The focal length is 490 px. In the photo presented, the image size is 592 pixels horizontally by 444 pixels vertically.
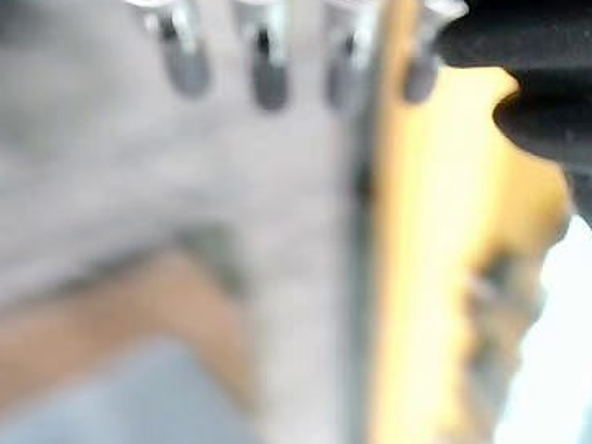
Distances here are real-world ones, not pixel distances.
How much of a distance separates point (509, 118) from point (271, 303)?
0.828 meters

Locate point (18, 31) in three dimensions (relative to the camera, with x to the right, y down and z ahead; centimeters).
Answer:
(-26.9, -18.5, 47.2)

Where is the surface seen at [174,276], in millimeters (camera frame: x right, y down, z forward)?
(-151, 67, 622)

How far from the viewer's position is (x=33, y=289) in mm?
614

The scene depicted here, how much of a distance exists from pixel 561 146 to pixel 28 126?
0.558 m

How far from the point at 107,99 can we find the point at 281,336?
1.883 feet

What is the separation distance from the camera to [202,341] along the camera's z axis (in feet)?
1.785

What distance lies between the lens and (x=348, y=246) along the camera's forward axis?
926 millimetres

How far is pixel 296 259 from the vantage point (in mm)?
865

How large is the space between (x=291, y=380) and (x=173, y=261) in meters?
0.522

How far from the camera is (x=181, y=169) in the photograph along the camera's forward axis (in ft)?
2.108

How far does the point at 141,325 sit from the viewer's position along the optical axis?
1.791ft

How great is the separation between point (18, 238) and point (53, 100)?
0.171 meters

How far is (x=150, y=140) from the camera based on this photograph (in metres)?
0.598

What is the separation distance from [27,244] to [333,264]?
1.713ft

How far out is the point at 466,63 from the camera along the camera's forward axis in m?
0.079

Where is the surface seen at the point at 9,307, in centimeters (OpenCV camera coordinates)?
(-34.0, 10.1, 58.8)

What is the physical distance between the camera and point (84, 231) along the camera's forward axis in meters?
0.614
